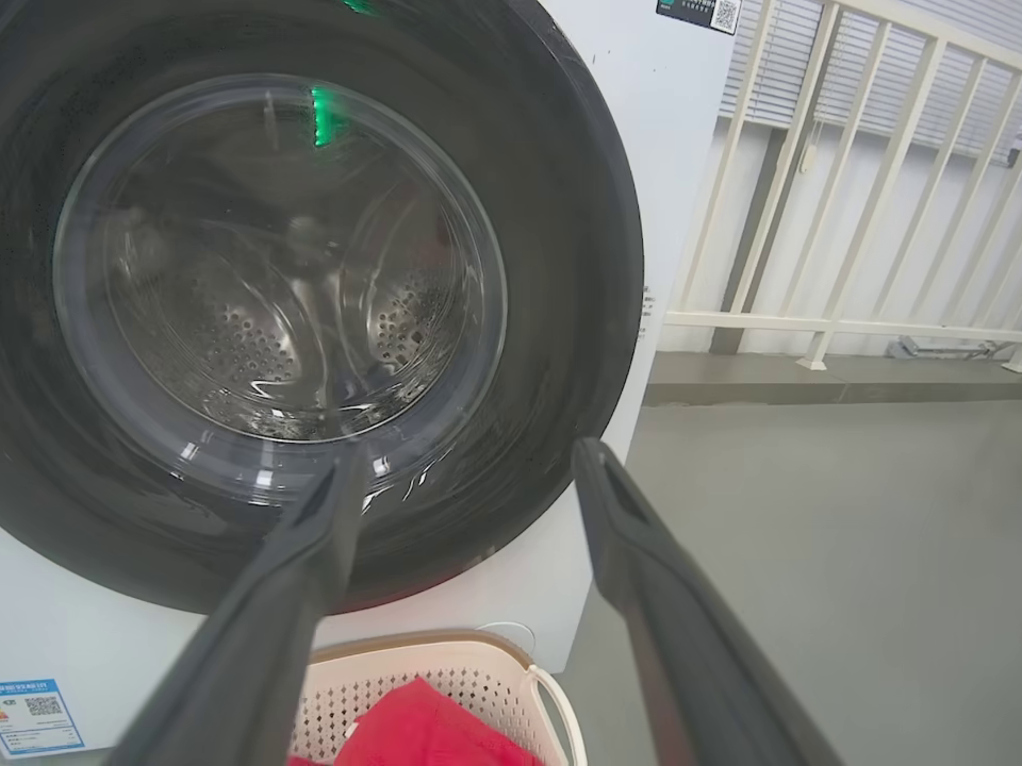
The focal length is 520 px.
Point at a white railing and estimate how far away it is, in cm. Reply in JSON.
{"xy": [959, 275], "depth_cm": 159.9}
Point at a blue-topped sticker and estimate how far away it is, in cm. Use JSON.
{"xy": [22, 703], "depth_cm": 42.7}
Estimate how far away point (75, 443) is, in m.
0.330
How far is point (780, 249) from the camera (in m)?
1.514
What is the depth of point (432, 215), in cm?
35.9
